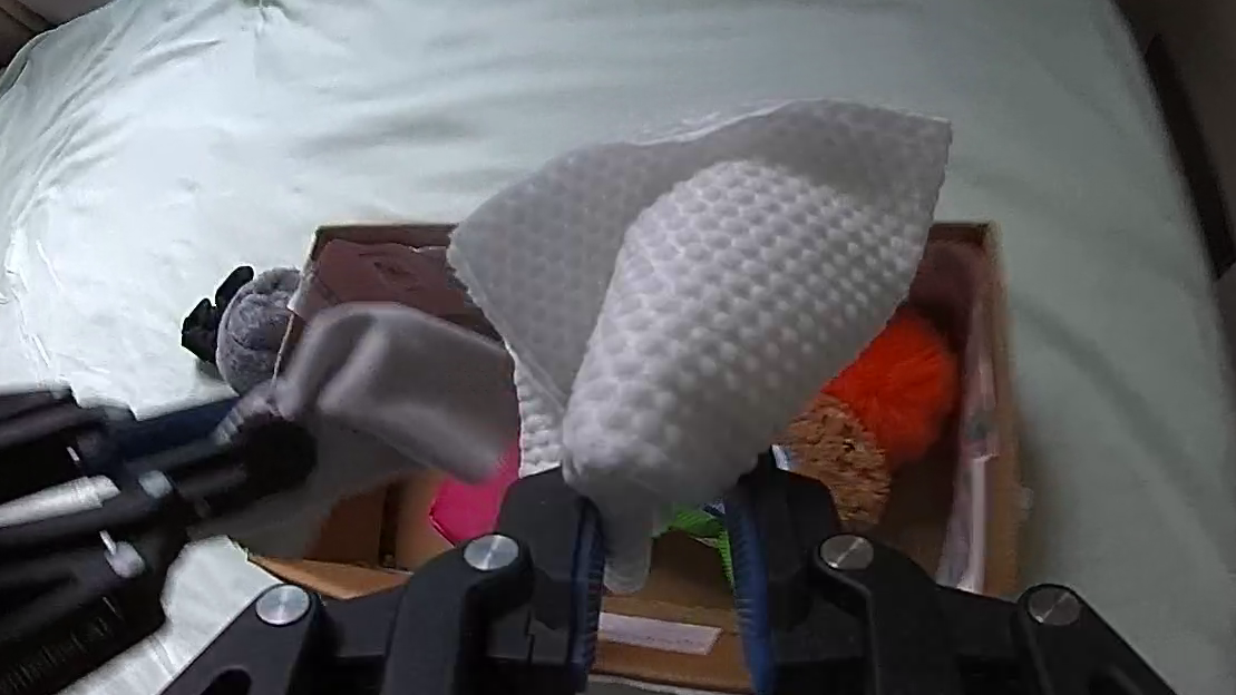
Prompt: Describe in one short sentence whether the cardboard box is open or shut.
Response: The cardboard box is open.

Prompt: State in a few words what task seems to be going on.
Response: Moving items into or out of a box

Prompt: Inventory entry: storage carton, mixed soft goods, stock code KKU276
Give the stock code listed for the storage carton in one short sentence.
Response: The stock code is KKU276.

Prompt: How much length does the white waffle-textured cloth at [717, 312] have? Measure in inches. Roughly is fine. Spell it out.
Response: three inches

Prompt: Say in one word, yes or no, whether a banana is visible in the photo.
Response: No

Prompt: Judging by the image, how wide do you think the white waffle-textured cloth at [717, 312] is? Measure in inches. Roughly is fine. Spell it out.
Response: two inches

